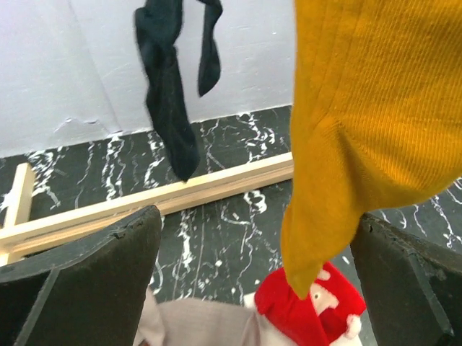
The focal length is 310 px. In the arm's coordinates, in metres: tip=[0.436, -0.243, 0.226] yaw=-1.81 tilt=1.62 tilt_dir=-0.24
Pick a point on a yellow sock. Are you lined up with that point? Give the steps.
Yellow sock: at (406, 61)
Going straight down, the gripper lands at: (260, 332)
Offset right in the image ≈ 0.042 m
Offset up in the image ≈ -0.012 m (as if seen from straight overhead; perspective puts the point's pixel above the landing spot)
Image right, in the arm's axes = (cos(yaw), sin(yaw)) = (cos(-1.81), sin(-1.81)) = (-0.237, -0.972)
Image up, in the arm's axes = (-sin(yaw), cos(yaw)) = (0.972, -0.237)
Move = offset right * image right + offset up * image up = 0.042 * (-0.237, -0.972) + (-0.012) * (0.972, -0.237) = (-0.022, -0.038) m
New position = tip + move = (0.436, -0.243) + (-0.022, -0.038) = (0.414, -0.281) m
Distance to move = sqrt((-0.022)^2 + (-0.038)^2) = 0.044 m
Lined up (within 0.02 m)? 0.044 >= 0.02, so no
